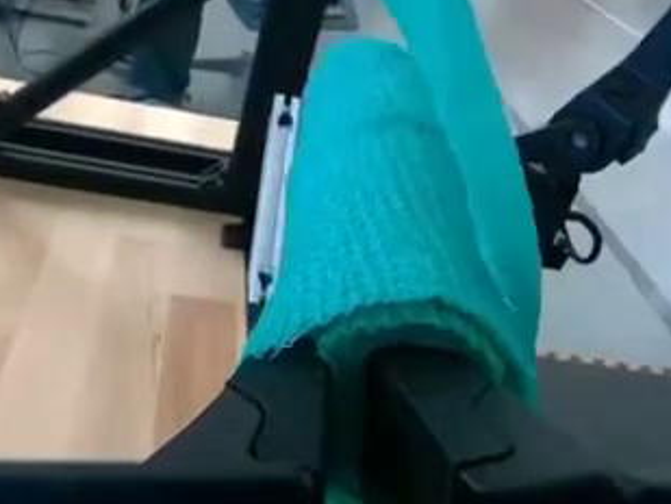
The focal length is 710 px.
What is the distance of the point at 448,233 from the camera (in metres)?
0.10

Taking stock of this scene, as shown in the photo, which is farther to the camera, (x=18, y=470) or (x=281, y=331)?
(x=281, y=331)

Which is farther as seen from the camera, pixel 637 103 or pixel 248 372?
pixel 637 103

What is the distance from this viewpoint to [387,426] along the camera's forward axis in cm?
7.9

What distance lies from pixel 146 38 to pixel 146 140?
0.431 ft

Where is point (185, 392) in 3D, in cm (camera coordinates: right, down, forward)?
(-8.8, 8.1, 40.7)

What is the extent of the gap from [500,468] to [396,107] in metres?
0.08

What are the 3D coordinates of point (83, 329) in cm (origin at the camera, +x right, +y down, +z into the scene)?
(-15.6, 4.8, 42.3)

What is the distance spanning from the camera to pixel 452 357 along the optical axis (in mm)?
84

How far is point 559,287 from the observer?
217.0cm

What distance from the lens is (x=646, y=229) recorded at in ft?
8.74

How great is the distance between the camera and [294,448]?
62 millimetres

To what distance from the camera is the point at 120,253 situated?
49.2 centimetres

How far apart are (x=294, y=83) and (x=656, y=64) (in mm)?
272

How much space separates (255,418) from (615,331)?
2.14 metres

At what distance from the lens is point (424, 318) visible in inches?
3.37

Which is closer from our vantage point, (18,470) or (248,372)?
(18,470)
